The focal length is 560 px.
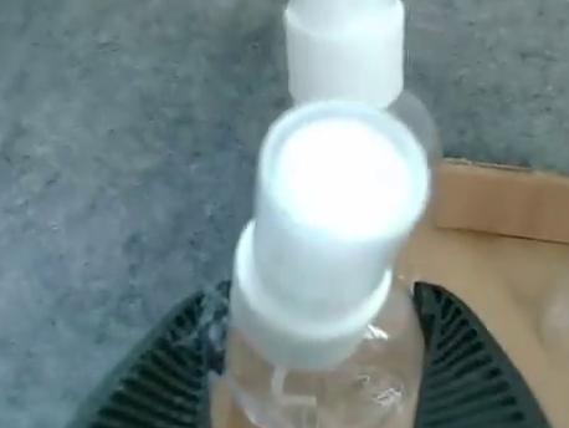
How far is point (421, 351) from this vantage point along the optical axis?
112 millimetres

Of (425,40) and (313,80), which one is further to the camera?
(425,40)

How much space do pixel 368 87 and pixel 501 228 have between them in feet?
0.368

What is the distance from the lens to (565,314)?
0.604 ft

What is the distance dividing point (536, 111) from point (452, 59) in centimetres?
4.3

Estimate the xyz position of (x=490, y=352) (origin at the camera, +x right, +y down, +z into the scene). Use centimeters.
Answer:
(3.6, 2.4, 9.7)

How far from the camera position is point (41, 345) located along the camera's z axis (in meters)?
0.218

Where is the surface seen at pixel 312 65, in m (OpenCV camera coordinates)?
(0.005, -0.026, 0.099)

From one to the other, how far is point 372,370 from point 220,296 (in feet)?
0.111

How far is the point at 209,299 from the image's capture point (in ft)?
0.377

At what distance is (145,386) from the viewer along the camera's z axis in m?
0.094

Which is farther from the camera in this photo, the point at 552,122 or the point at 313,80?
the point at 552,122

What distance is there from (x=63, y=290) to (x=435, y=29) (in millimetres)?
190

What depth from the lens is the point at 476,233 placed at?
0.198m

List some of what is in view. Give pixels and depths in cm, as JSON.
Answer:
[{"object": "capped bottle", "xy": [322, 382], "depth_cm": 11.2}]

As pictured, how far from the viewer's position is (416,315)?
114mm

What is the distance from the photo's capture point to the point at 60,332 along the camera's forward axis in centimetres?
21.9

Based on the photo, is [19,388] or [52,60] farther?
[52,60]
